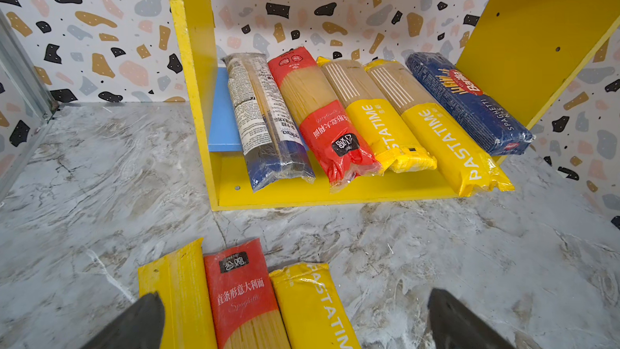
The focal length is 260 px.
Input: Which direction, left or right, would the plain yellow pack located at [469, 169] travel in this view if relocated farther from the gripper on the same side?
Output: Right
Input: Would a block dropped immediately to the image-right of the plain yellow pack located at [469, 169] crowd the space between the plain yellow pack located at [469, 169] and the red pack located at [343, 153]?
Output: No
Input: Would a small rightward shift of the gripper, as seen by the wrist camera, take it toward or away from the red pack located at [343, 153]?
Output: Toward
